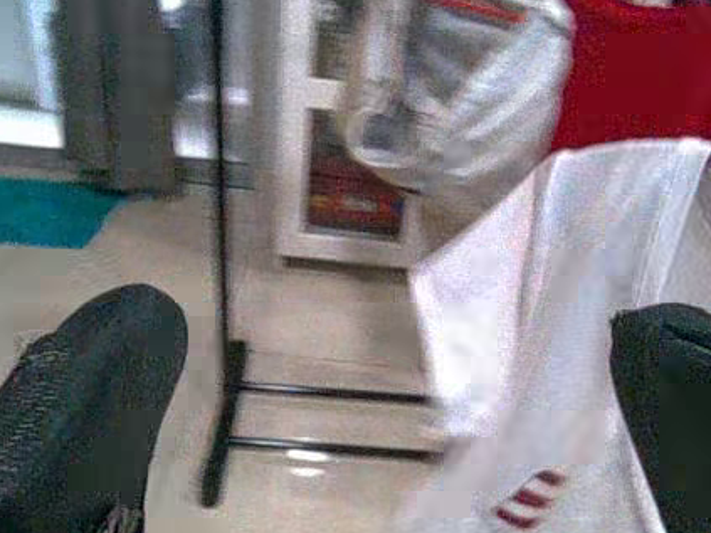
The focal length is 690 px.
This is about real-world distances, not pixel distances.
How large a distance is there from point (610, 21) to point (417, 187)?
0.989 ft

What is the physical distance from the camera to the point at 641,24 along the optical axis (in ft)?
2.617

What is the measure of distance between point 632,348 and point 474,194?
0.751 m

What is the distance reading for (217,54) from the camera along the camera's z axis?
0.857 metres

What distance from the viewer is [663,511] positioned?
9.1cm

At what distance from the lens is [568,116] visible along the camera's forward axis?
875mm

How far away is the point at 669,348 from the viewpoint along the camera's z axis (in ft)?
0.285

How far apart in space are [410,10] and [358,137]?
6.72 inches

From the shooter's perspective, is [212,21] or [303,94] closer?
[212,21]

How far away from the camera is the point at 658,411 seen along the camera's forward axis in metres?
0.089

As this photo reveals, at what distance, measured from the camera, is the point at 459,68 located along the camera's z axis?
0.854 metres

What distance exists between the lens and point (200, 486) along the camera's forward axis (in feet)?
3.320

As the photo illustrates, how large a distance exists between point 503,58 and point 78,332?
0.710m

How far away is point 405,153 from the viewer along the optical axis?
0.779 m

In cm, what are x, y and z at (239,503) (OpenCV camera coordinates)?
(-17.4, 35.5, 101.6)

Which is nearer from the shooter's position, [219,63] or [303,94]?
[219,63]

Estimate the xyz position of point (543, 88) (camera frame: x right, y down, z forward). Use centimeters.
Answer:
(20.7, -19.6, 76.2)

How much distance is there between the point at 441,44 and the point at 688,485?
832 mm

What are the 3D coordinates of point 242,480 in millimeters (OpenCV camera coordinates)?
(-175, 332, 1054)

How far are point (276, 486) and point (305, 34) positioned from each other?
801 millimetres

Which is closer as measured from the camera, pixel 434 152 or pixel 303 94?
pixel 434 152
